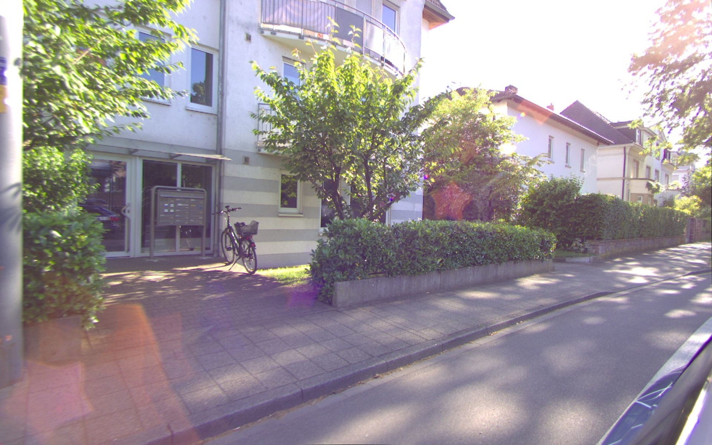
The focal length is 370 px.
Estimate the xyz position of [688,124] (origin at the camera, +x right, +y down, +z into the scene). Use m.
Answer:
(23.22, -6.20, 25.31)

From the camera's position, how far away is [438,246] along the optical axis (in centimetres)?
659

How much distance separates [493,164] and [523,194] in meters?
2.24

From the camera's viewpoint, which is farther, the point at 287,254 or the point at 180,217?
the point at 287,254

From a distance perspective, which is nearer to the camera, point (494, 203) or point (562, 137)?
point (494, 203)

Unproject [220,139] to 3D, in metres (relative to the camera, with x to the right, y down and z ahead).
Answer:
(-3.04, -1.77, 8.59)

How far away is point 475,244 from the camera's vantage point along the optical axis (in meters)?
7.50

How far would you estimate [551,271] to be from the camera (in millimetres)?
9802

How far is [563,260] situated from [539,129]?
10521mm

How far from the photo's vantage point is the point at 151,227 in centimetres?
924

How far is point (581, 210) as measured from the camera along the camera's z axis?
13.5 metres

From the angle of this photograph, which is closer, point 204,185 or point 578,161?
point 204,185

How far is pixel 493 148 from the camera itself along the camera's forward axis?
53.5 ft

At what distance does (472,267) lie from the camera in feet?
24.9

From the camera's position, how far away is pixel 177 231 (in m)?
8.41

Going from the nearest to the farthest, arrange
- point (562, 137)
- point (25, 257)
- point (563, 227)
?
point (25, 257)
point (563, 227)
point (562, 137)

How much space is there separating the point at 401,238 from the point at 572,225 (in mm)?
10767

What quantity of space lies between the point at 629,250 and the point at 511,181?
5.43m

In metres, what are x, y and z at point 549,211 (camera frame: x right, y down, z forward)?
(7.71, -0.27, 14.34)

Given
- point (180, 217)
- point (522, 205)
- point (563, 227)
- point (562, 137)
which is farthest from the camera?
point (562, 137)

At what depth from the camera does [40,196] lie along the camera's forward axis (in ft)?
16.8

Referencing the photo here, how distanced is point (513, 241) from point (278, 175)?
5.89 m

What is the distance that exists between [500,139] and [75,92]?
48.5 ft
